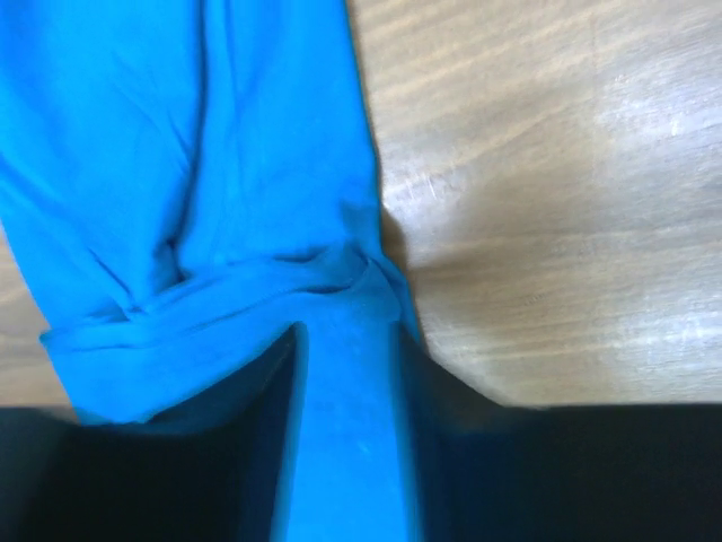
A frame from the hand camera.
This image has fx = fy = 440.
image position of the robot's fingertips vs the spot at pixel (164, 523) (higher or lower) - higher
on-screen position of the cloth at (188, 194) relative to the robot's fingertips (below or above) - above
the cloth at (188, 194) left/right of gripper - left
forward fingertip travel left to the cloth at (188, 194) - 7.5cm
